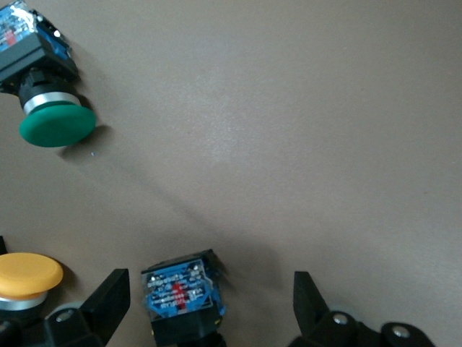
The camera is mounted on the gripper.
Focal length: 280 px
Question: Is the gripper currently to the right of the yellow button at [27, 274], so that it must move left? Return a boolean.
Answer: True

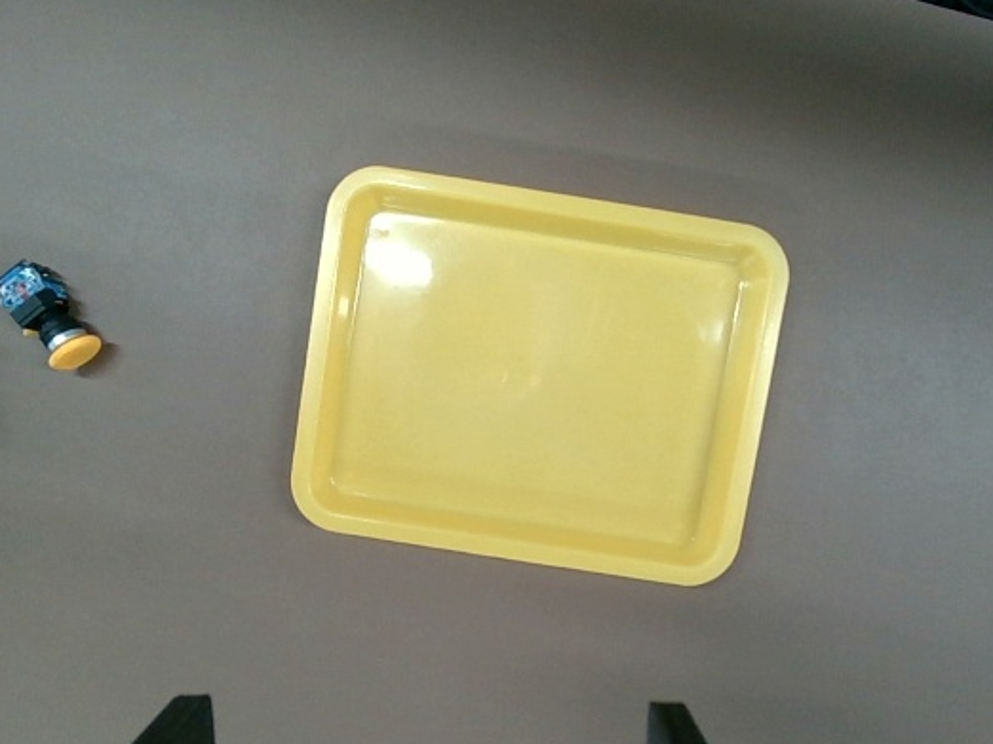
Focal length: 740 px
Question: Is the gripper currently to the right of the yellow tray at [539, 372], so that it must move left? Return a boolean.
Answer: False

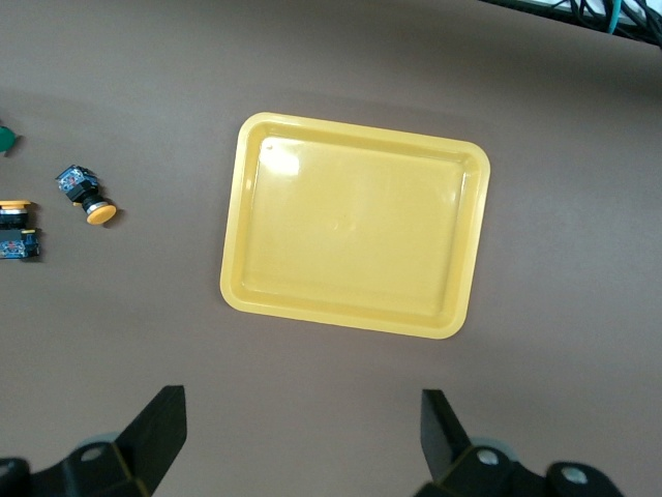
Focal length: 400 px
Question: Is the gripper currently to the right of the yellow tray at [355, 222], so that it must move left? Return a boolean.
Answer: False

